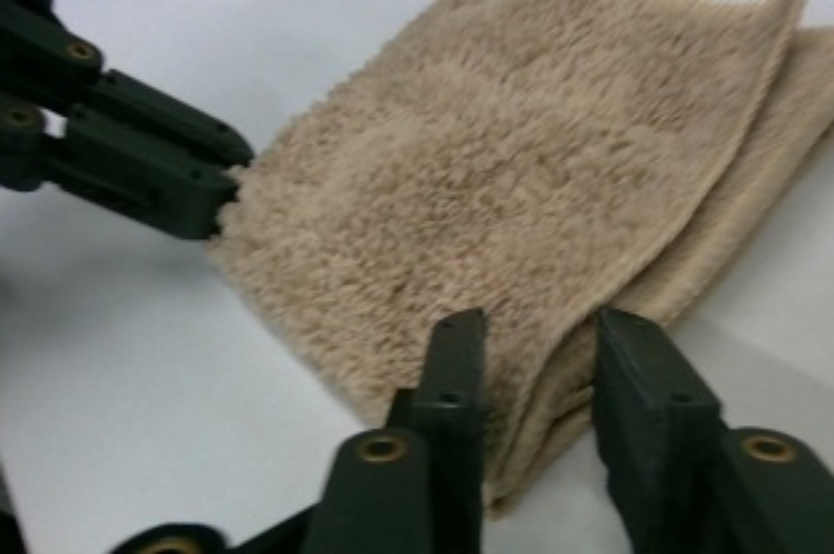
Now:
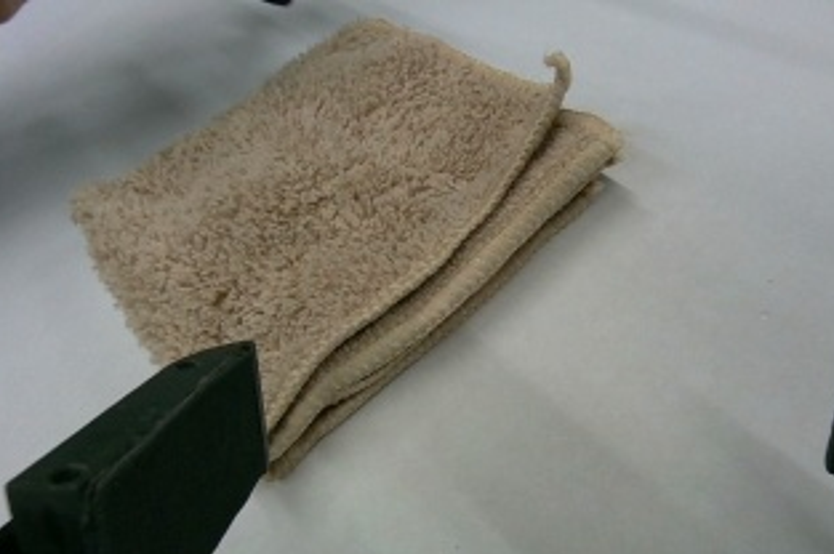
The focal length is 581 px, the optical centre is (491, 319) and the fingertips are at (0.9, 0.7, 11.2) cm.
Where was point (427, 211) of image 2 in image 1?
[637, 171]
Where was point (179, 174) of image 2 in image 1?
[310, 161]
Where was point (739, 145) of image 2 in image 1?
out of view
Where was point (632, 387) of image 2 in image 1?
out of view
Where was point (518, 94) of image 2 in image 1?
[718, 20]
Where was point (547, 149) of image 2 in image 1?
[788, 77]
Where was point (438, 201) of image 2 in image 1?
[647, 157]
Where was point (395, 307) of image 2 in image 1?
[629, 287]
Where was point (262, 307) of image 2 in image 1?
[449, 303]
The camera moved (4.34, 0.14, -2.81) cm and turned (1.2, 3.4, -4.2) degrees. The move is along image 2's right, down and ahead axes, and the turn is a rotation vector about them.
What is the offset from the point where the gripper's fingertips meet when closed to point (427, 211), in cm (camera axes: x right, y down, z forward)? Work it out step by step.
Match in image 1: (637, 171)
Lens distortion: small
Without the rotation = (637, 171) rotated by (-1.2, -3.4, 4.2) degrees = (610, 195)
Shift in x = 610 - 427 = 183 px
Pixels from centre = 610 - 491 = 119 px
Depth = (focal length * move right - pixels from centre * move ahead) / shift = (581 * 4.34 - 119 * (-2.81)) / 183 = (2521.54 - (-334.39)) / 183 = 2855.93 / 183 = 15.6 cm
Right of the camera = (x - centre x) * depth / focal length = (427 - 491) * 15.6 / 581 = -1.7 cm
Down from the camera = (y - centre y) * depth / focal length = (211 - 319) * 15.6 / 581 = -2.9 cm
Offset = (right, down, depth) - fingertips = (-1.7, -2.9, 15.6) - (0.9, 0.7, 11.2) = (-2.6, -3.6, 4.4) cm
Would the fingertips close on that exact spot? no
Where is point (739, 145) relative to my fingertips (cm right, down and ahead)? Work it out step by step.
Match in image 1: out of view, so can't triangulate
Depth by eye: about 16.5 cm
Right of the camera = (x - centre x) * depth / focal length = (739 - 491) * 16.5 / 581 = 7.0 cm
Down from the camera = (y - centre y) * depth / focal length = (145 - 319) * 16.5 / 581 = -4.9 cm
Offset = (right, down, depth) - fingertips = (7.0, -4.9, 16.5) - (0.9, 0.7, 11.2) = (6.1, -5.6, 5.3) cm
Would the fingertips close on that exact spot? no
